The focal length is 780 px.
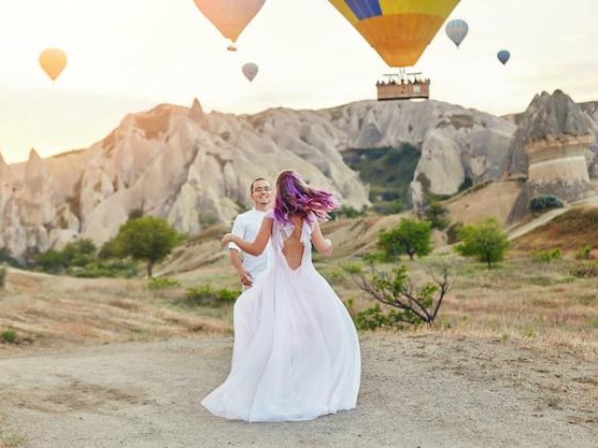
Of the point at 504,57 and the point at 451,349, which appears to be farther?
the point at 504,57

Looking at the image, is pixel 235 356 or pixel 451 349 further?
pixel 451 349

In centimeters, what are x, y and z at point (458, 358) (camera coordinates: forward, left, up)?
(897, -183, -154)

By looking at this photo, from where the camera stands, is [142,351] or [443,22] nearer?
[142,351]

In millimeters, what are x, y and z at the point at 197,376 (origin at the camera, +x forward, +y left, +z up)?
(9689, 1255, -1886)

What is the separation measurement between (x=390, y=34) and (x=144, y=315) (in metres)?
15.5

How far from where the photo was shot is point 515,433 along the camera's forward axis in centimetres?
629

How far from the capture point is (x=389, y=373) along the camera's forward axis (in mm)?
8585

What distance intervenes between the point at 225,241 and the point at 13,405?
2816mm

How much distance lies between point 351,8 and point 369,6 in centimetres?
84

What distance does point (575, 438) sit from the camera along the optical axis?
6102mm

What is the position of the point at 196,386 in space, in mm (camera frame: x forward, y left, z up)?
(8970, 1174, -1857)

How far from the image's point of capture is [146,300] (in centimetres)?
2623

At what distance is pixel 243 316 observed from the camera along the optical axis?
7434mm

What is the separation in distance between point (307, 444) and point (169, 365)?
15.9 ft

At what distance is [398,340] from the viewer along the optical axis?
411 inches

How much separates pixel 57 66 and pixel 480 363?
53029mm

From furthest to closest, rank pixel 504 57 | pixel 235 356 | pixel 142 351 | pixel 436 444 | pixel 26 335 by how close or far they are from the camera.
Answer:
pixel 504 57 → pixel 26 335 → pixel 142 351 → pixel 235 356 → pixel 436 444

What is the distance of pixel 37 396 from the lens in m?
8.46

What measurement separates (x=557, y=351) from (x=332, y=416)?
11.5ft

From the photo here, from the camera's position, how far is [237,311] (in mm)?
7477

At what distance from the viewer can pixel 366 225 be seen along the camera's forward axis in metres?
64.7

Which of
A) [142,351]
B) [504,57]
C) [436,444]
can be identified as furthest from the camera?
[504,57]
